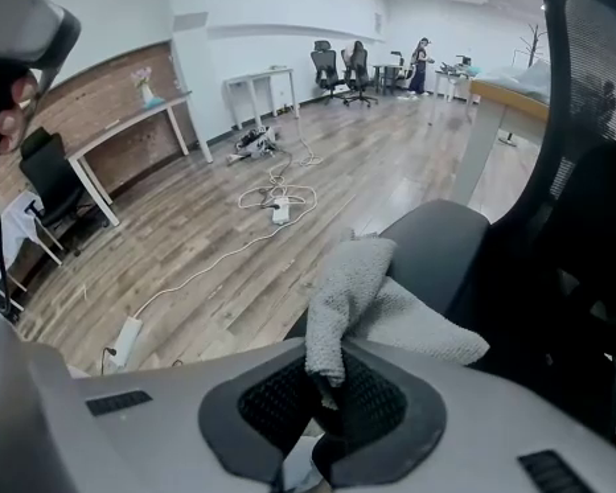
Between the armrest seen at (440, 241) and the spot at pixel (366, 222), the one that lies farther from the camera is the spot at pixel (366, 222).
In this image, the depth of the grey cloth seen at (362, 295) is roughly 11.1 cm.
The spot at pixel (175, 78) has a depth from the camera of 169.5 cm.
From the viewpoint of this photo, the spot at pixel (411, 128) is 208.5 cm away.
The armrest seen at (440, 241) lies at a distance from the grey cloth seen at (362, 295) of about 9.8 cm.
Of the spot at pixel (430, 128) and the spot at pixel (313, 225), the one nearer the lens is the spot at pixel (313, 225).
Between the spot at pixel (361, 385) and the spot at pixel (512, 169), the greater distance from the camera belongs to the spot at pixel (512, 169).
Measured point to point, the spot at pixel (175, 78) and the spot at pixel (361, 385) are 303.8 cm apart.
